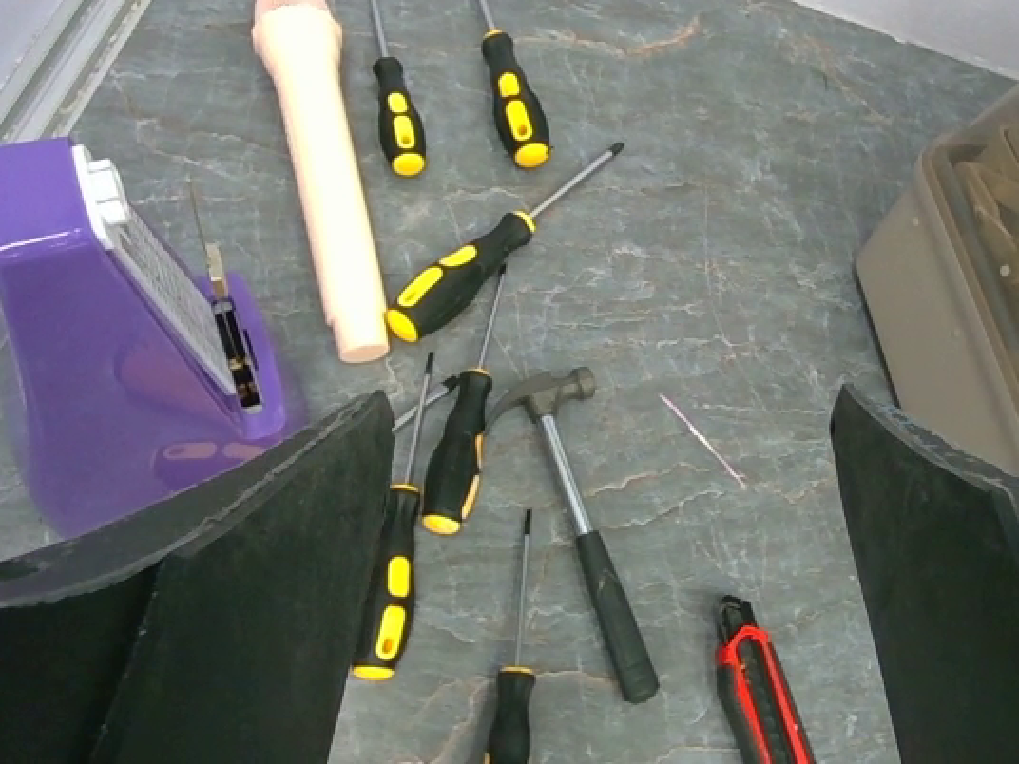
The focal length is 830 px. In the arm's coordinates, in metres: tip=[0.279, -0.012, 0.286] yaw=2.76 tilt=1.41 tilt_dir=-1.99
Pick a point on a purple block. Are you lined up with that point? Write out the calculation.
Purple block: pixel (128, 422)
Where the gripper would land if it went straight down: (461, 641)
Offset right in the image ~ -0.132 m
Offset up in the image ~ 0.052 m
Image right, in the arm's axes = (cos(yaw), sin(yaw)) = (cos(2.76), sin(2.76)) = (-0.928, 0.372)
Image up, in the arm's axes = (-sin(yaw), cos(yaw)) = (-0.372, -0.928)
Move = offset right * image right + offset up * image up = -0.132 * (-0.928, 0.372) + 0.052 * (-0.372, -0.928) = (0.103, -0.097) m
Target = tip + move = (0.279, -0.012) + (0.103, -0.097) = (0.382, -0.109) m
Distance to move = sqrt(0.103**2 + (-0.097)**2) = 0.141 m
Lined up (within 0.02 m)? 0.141 >= 0.02, so no
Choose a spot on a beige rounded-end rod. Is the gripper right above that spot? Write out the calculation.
Beige rounded-end rod: pixel (295, 27)
Where the gripper would land if it went straight down: (461, 641)
Offset right in the image ~ -0.128 m
Offset up in the image ~ 0.309 m
Image right, in the arm's axes = (cos(yaw), sin(yaw)) = (cos(2.76), sin(2.76)) = (-0.928, 0.372)
Image up, in the arm's axes = (-sin(yaw), cos(yaw)) = (-0.372, -0.928)
Move = offset right * image right + offset up * image up = -0.128 * (-0.928, 0.372) + 0.309 * (-0.372, -0.928) = (0.004, -0.334) m
Target = tip + move = (0.279, -0.012) + (0.004, -0.334) = (0.283, -0.346) m
Distance to move = sqrt(0.004**2 + (-0.334)**2) = 0.334 m
Lined up (within 0.02 m)? 0.334 >= 0.02, so no
